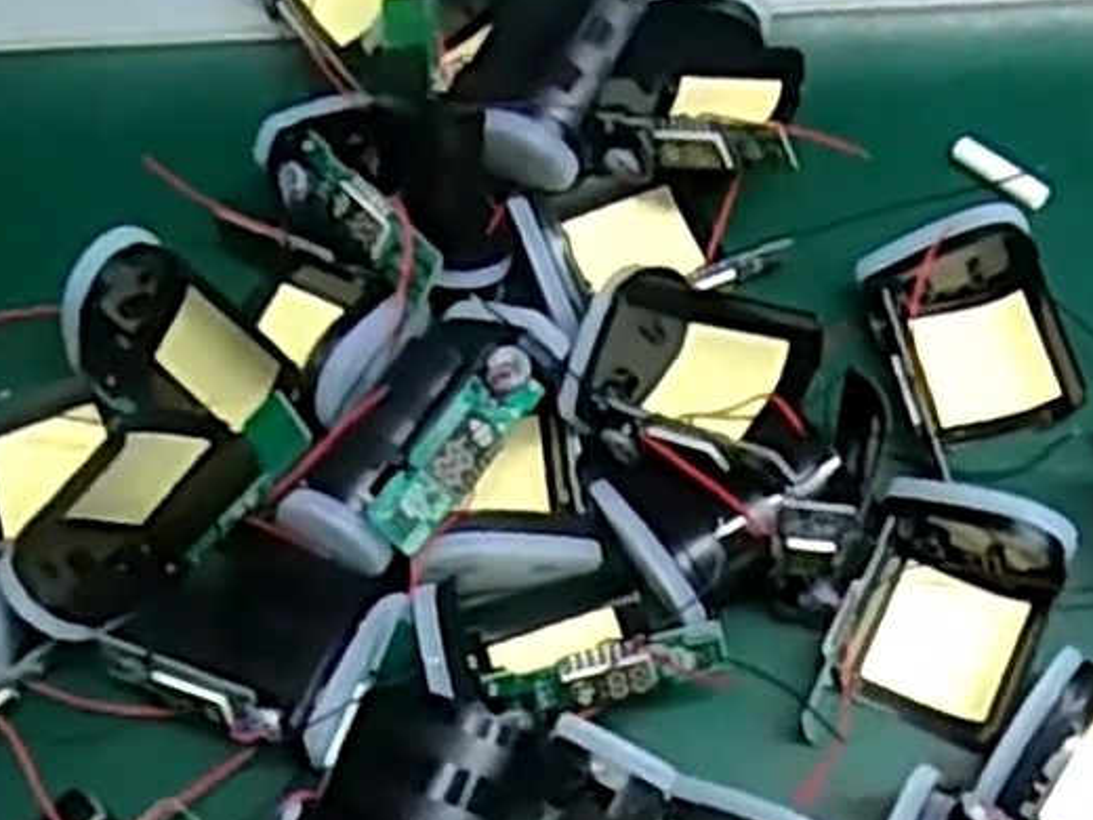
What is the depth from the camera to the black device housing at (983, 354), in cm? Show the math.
Edges: (928, 222), (1011, 431)
True span across the view ≈ 4.5 cm
Apparent span = √((1011 − 928)² + (431 − 222)²) = 225 px
Focal length ≈ 1520 px
Distance = focal length × true span ÷ apparent span = 1520 × 4.5 ÷ 225 = 30.4 cm
